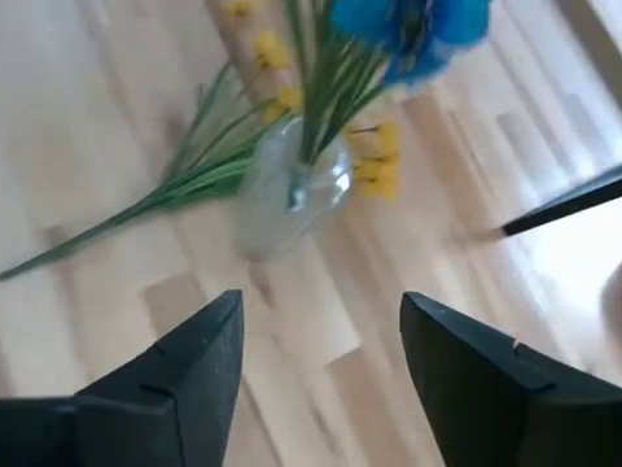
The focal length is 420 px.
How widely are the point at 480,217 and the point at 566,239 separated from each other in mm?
94

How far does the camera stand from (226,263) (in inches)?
12.06

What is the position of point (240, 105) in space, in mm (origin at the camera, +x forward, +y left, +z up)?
(343, 59, 105)

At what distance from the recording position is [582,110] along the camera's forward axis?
0.46 meters

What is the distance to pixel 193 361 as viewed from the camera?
0.219 feet

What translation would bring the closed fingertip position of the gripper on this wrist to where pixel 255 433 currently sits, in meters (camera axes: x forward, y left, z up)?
(0.174, 0.042, -0.118)

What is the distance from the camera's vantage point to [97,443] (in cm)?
3.8

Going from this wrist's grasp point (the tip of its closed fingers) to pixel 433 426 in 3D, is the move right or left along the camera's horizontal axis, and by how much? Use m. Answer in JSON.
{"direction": "right", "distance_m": 0.021}

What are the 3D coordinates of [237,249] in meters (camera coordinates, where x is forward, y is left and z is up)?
(0.312, 0.055, -0.012)

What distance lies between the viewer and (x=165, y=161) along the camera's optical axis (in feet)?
1.03

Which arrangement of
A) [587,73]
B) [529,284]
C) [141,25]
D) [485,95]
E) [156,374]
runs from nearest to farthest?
[156,374], [141,25], [529,284], [485,95], [587,73]

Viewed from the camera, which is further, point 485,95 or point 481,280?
point 485,95

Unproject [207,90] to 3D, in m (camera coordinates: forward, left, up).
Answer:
(0.338, 0.085, 0.117)

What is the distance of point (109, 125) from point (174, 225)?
92mm

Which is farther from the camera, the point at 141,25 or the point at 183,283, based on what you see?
the point at 141,25

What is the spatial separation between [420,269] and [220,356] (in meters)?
0.29

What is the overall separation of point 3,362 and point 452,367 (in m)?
0.28

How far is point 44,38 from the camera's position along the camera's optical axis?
30.9 centimetres

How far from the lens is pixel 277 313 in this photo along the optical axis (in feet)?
1.01

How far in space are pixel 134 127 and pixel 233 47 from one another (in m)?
0.11

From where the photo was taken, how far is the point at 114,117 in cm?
31.0

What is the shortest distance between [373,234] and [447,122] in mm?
140

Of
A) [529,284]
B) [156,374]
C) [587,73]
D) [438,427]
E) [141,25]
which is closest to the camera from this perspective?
[156,374]

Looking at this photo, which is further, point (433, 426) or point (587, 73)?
point (587, 73)

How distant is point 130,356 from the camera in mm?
272

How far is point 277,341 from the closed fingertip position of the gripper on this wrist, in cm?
20.5

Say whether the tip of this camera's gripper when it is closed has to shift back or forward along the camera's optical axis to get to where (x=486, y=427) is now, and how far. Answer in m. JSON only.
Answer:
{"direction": "back", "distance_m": 0.039}
